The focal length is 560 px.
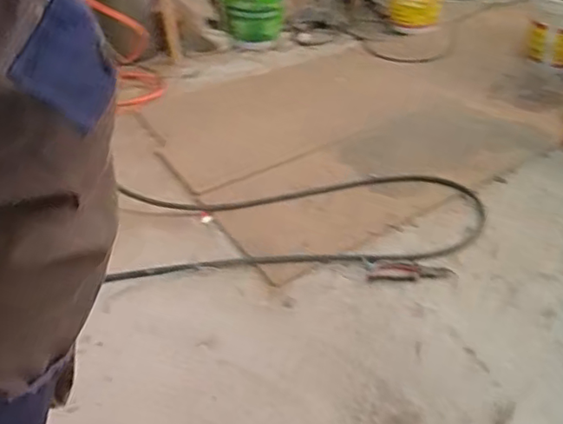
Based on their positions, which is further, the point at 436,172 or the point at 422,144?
the point at 422,144

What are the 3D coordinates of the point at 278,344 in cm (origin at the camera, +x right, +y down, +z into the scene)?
(-0.4, 29.2, 123.9)

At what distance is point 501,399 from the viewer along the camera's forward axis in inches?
41.65

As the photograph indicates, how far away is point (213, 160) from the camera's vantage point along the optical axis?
1.881m

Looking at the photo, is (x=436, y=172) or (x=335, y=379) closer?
(x=335, y=379)

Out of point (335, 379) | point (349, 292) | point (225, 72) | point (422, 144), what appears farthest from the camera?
point (225, 72)

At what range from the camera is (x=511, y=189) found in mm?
1622

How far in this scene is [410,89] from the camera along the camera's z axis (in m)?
2.195

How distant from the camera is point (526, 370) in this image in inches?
43.24

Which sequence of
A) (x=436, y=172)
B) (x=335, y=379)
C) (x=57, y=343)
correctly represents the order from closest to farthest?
(x=57, y=343) < (x=335, y=379) < (x=436, y=172)

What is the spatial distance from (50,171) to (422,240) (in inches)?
51.14

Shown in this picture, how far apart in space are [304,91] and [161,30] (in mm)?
818

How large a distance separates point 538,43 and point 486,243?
1281mm

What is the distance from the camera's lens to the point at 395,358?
1.176 meters

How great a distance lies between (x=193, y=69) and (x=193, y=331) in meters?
1.520

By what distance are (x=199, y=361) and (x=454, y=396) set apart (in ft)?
1.785

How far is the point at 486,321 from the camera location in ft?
4.019

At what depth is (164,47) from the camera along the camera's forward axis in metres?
2.683

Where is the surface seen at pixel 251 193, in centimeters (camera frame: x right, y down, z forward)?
(-8.7, -5.5, 169.0)

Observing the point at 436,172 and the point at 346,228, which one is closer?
the point at 346,228

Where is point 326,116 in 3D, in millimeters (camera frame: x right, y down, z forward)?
(171, -356, 2095)

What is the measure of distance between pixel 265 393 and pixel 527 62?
1895mm

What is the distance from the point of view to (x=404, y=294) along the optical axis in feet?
4.337
